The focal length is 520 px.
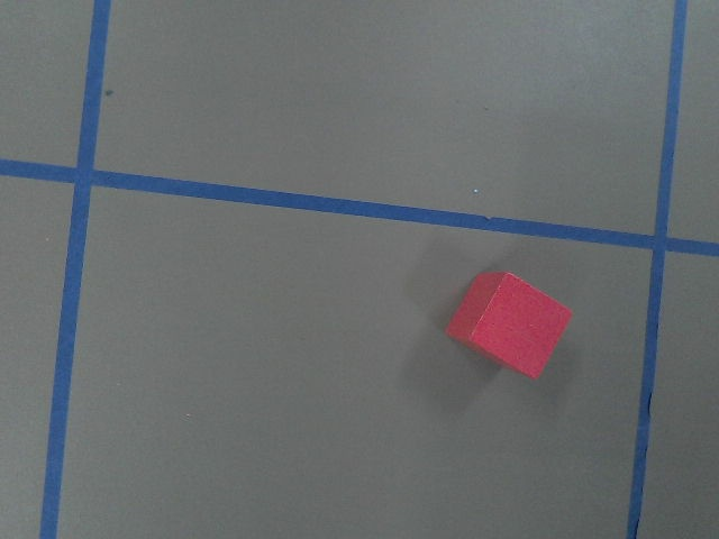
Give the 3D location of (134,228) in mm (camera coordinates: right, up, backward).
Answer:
(-145, 28, -334)

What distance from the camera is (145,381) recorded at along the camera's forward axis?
0.337m

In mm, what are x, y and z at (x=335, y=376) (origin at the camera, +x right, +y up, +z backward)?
(-16, -71, -354)

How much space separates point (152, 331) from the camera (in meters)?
0.337

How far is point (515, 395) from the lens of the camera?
0.371m

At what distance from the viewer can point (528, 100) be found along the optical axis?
1.213 feet

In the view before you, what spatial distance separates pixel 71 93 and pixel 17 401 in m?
0.197

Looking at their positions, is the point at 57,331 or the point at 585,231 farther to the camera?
the point at 585,231

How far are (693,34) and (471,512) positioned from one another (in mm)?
388

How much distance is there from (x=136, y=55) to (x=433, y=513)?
1.198 ft

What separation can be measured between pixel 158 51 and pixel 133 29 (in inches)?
0.81

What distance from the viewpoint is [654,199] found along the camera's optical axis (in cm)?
38.4

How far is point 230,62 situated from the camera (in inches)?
13.42

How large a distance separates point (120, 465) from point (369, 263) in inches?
8.19

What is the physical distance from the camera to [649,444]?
1.267 feet

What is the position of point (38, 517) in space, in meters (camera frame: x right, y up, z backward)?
(-0.204, -0.156, -0.329)

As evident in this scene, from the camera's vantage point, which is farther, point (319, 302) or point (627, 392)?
point (627, 392)

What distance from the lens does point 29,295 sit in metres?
0.327

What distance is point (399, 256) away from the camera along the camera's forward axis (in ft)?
1.176

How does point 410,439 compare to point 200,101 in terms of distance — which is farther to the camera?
point 410,439

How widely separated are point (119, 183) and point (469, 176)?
23.2 centimetres
